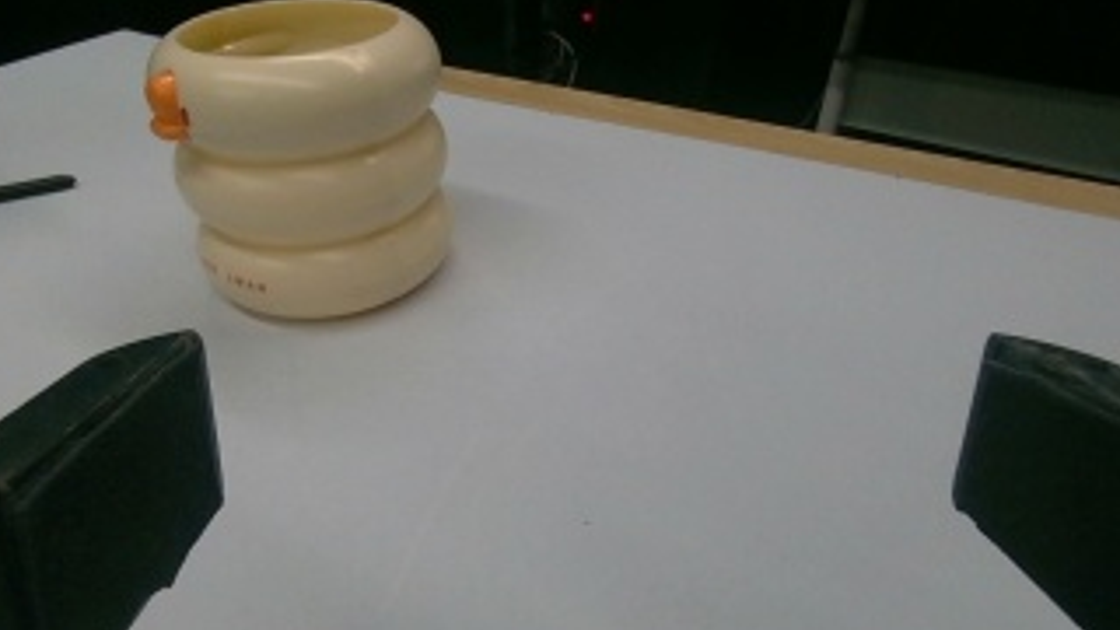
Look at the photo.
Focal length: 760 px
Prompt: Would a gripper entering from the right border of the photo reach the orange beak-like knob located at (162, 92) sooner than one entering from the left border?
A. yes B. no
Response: B

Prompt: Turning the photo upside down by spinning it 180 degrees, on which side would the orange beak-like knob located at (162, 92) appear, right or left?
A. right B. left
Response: A

